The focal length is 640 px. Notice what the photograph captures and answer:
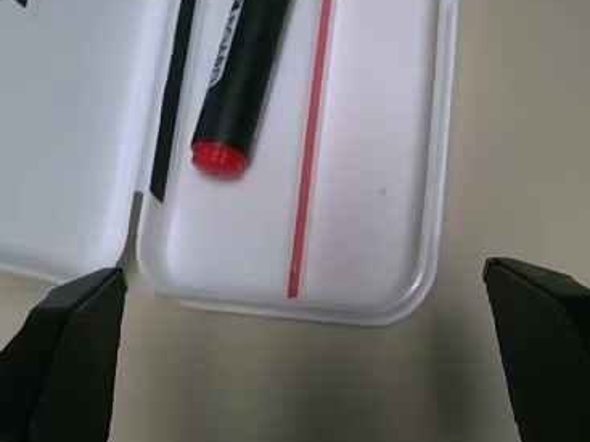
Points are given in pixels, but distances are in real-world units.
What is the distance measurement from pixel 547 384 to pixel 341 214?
91 mm

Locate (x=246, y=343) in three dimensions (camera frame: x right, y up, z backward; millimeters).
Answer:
(-14, -35, -177)

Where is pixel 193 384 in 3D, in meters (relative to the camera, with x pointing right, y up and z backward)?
(-0.029, -0.047, -0.177)

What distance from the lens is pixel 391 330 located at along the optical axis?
17.1 centimetres

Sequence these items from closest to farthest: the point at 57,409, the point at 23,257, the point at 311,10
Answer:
the point at 57,409 < the point at 23,257 < the point at 311,10

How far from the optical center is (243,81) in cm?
18.6

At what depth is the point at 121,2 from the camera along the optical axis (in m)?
0.192

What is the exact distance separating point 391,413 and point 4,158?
12.0cm

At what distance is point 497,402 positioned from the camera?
16.1cm

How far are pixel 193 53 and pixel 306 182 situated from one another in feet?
0.191

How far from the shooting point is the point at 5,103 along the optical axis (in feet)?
0.526

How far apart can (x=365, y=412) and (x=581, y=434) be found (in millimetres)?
85

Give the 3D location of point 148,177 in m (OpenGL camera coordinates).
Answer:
(-0.043, 0.013, -0.185)

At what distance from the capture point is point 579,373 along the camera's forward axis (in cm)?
8.8

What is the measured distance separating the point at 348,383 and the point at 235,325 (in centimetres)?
3.6

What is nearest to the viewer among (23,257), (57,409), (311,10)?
(57,409)

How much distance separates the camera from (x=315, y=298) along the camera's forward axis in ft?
0.572

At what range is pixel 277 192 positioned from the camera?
18.5 centimetres

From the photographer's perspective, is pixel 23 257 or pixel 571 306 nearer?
pixel 571 306

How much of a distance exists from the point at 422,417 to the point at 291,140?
86 mm

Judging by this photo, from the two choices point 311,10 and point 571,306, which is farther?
point 311,10

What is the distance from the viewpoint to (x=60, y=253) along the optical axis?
0.555ft
